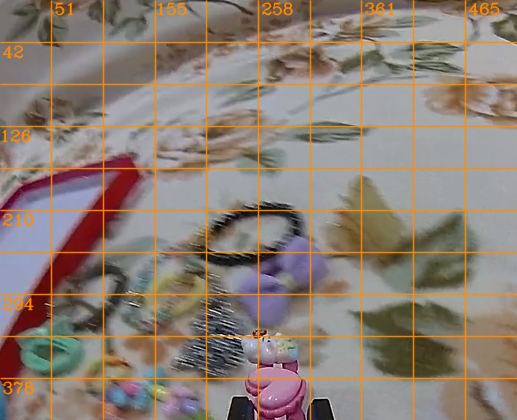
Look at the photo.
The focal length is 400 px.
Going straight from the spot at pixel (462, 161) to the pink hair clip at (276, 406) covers 21 cm.
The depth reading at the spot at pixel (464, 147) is 26 cm.
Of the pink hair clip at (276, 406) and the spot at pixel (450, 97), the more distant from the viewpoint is the spot at pixel (450, 97).
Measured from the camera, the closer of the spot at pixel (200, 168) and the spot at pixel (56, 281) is the spot at pixel (56, 281).
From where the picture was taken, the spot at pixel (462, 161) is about 24 cm away.
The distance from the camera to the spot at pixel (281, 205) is 27 cm.
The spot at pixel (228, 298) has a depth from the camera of 22 cm.
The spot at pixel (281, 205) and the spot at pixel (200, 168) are 11 cm apart.
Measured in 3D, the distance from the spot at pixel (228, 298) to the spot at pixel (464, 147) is 19 cm.
